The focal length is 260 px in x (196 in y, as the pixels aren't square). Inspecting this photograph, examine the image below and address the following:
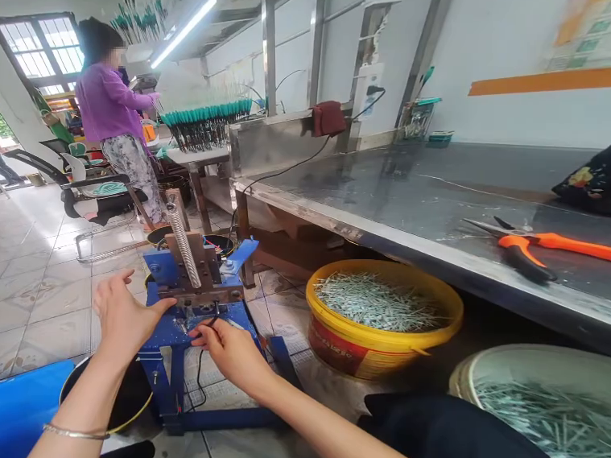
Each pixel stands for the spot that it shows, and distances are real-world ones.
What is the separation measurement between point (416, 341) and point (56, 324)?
1.345 meters

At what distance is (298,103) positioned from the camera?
1.353 m

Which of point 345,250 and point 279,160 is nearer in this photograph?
point 279,160

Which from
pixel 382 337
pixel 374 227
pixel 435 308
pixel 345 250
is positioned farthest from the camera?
pixel 345 250

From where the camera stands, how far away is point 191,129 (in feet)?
3.951

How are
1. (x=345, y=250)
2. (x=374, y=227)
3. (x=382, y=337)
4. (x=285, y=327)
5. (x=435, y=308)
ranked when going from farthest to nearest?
(x=345, y=250) > (x=285, y=327) > (x=435, y=308) > (x=382, y=337) > (x=374, y=227)

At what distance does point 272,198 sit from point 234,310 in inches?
14.09

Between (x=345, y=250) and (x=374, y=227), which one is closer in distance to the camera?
(x=374, y=227)

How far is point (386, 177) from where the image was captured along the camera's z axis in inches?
47.64

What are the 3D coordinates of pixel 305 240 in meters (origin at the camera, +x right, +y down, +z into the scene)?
(-0.004, 0.070, 1.327)

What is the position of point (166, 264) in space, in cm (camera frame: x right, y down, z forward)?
(-18.5, 6.7, 32.6)

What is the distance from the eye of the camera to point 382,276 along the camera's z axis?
879 mm

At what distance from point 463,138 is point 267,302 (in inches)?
38.79

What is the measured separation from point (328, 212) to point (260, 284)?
2.620 ft

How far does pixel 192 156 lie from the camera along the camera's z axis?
109.3 centimetres

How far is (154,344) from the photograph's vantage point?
0.382 metres

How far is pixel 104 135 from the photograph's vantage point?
1.185 m

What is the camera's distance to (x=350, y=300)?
75.5 centimetres

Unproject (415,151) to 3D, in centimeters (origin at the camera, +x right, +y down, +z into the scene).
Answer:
(33.8, -35.4, 115.8)

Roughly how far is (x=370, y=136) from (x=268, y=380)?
104.1 centimetres

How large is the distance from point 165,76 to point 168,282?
129.6 cm

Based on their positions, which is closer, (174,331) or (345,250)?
(174,331)

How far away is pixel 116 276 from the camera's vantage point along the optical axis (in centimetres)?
27.3
